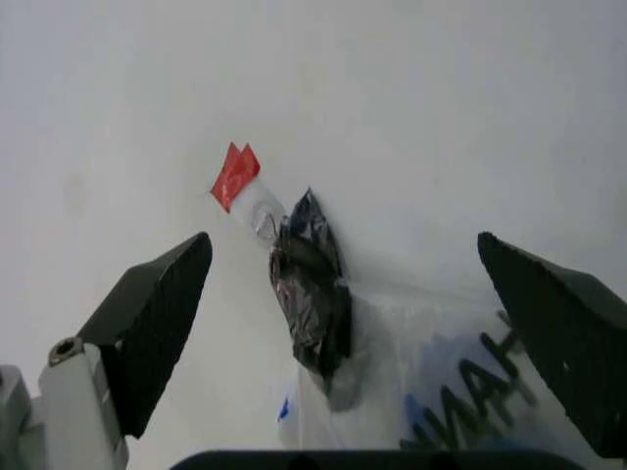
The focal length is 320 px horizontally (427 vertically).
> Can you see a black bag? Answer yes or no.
Yes
